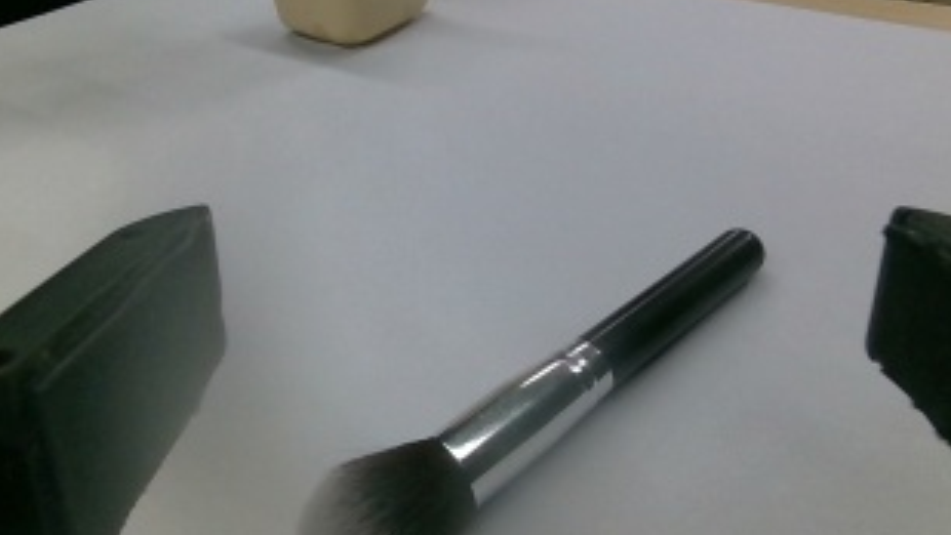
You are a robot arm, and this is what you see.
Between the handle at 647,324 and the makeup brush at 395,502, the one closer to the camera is the makeup brush.
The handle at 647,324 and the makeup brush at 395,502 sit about 3 inches from each other.
